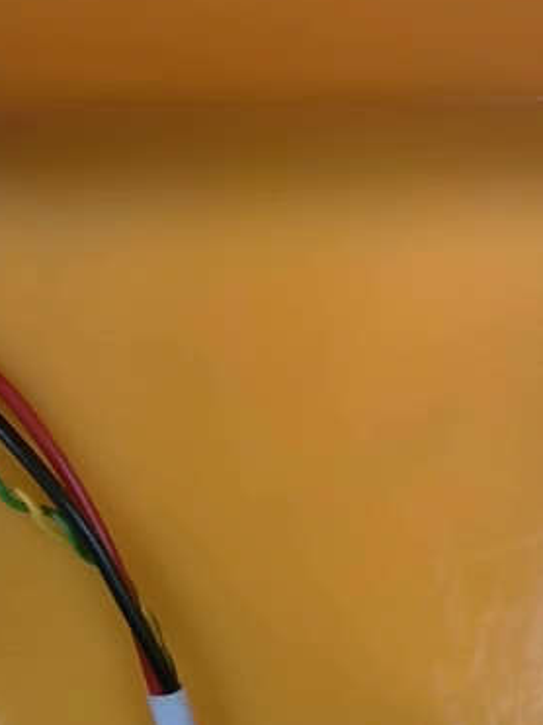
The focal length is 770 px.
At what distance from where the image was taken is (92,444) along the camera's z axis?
86 millimetres

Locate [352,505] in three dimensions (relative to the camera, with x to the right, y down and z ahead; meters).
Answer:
(0.009, 0.016, 0.088)

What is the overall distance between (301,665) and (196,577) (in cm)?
1.7

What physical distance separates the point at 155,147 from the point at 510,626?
6.8 centimetres

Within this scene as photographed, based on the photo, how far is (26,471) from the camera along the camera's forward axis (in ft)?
0.282

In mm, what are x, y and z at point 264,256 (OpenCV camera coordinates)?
(-1, -11, 83)

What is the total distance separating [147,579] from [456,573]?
3.6 centimetres

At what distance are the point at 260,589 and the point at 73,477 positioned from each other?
25 millimetres

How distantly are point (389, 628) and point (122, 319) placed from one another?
48mm

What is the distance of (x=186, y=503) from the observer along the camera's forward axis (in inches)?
3.43

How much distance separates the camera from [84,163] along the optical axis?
81 millimetres

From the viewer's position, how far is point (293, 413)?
0.086 meters

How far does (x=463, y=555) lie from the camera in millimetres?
89

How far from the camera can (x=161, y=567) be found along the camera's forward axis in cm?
8.8

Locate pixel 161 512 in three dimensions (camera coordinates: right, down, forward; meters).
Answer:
(-0.013, 0.017, 0.087)

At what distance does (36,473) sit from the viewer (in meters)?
0.084

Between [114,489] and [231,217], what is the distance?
33mm

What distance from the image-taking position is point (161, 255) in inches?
3.25
